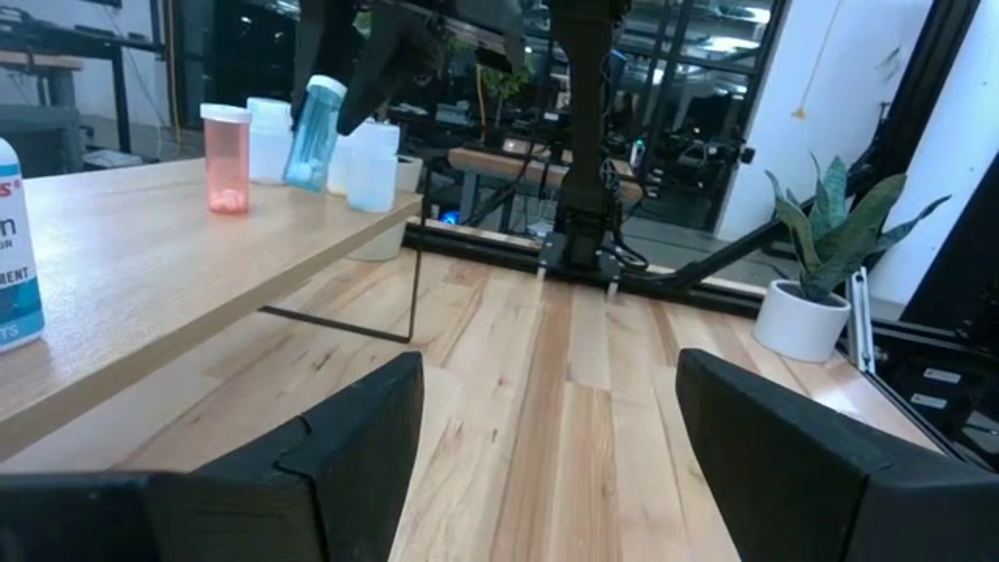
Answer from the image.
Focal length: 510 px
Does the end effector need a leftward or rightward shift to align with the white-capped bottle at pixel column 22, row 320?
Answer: The lateral correction needed for the white-capped bottle at pixel column 22, row 320 is to the left.
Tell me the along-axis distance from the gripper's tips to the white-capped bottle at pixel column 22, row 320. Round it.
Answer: The gripper's remaining advance to be level with the white-capped bottle at pixel column 22, row 320 is 4cm.
